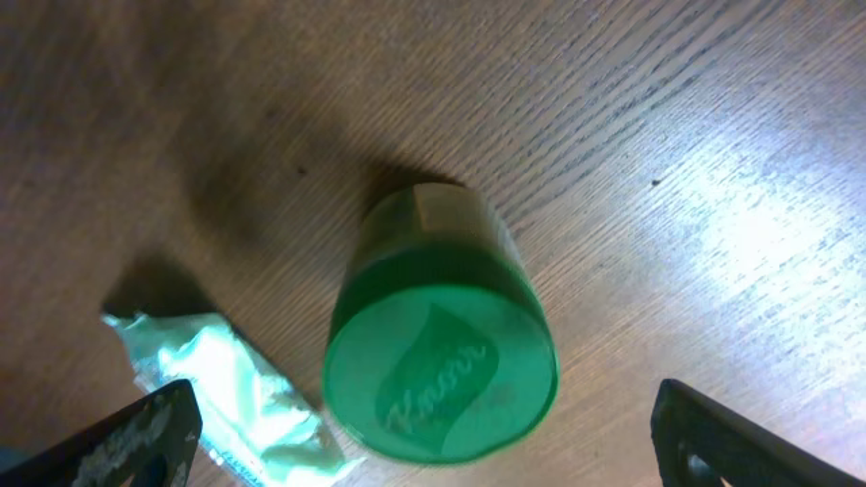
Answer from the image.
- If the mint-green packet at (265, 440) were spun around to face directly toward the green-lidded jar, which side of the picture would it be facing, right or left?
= right
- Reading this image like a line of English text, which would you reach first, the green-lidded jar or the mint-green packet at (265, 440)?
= the mint-green packet
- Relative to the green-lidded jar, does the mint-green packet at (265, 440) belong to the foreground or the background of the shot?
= the background
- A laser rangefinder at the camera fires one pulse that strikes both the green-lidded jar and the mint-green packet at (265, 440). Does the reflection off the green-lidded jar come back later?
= no
